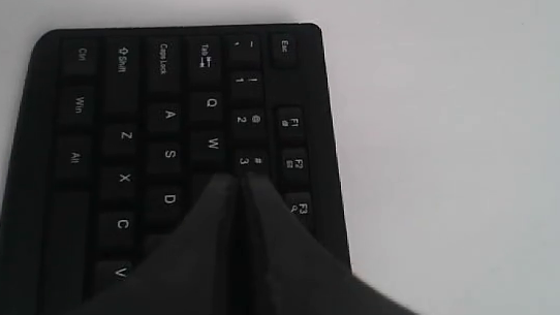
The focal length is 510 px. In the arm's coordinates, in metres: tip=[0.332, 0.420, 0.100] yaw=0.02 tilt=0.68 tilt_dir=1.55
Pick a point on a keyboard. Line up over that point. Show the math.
Keyboard: pixel (132, 115)
Spot straight below the gripper: (220, 252)
Error right in the image ≈ -0.041 m
Error up in the image ≈ 0.057 m
Image right, in the arm's axes = (cos(yaw), sin(yaw)) = (cos(0.02), sin(0.02)) = (1.000, 0.020)
Image up, in the arm's axes = (-sin(yaw), cos(yaw)) = (-0.020, 1.000)
Move = error right · image right + error up · image up = -0.041 · (1.000, 0.020) + 0.057 · (-0.020, 1.000) = (-0.042, 0.056) m
Goal = tip + move = (0.332, 0.420) + (-0.042, 0.056) = (0.290, 0.476) m
Length of the move = √((-0.042)² + 0.056²) = 0.070 m
Lined up before the move (within 0.02 m)? 0.070 ≥ 0.02, so no
